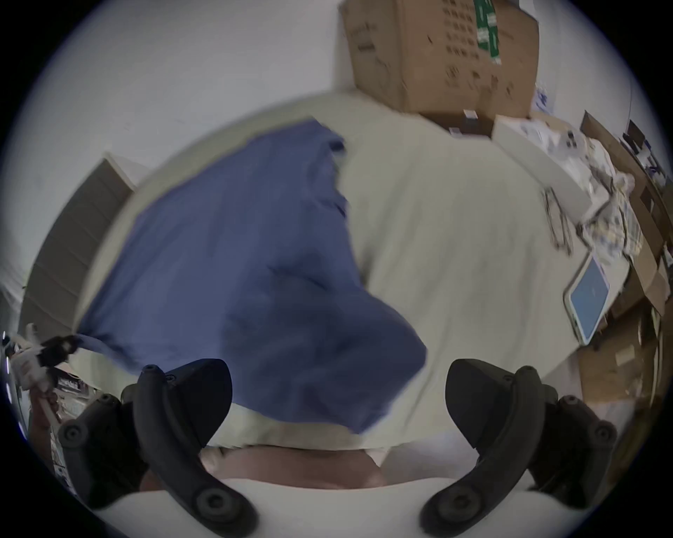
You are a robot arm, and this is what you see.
Going by depth from the camera, is the spot at pixel 452,343 the nearer one relative to the spot at pixel 260,117? True or false? Answer: True
Is the spot at pixel 256,111 further away from the camera than the spot at pixel 393,250? True or false? Answer: True
Guess how far the spot at pixel 411,416 is from the lens. Report lengths in m. A rough figure will do. Number only. Answer: 0.13
Tell me the distance between the spot at pixel 452,343 and the spot at pixel 256,111. Report lengths in m. A rough figure will do. Number only. Answer: 0.98
Estimate the camera's range to the spot at pixel 382,277. Report lengths in m. A rough figure will do. Number only. Answer: 0.19
What's the distance to the spot at pixel 360,282 from the camera position (m)? A rough figure will do. Number only. Answer: 0.19
